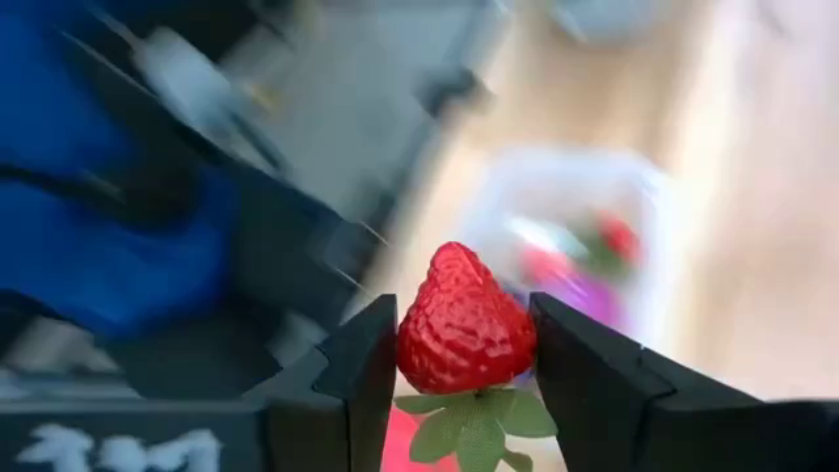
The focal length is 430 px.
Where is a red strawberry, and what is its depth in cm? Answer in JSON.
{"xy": [467, 332], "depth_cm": 9.3}
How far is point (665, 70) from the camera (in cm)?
34.5
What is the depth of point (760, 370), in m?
0.233
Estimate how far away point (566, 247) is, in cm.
30.8
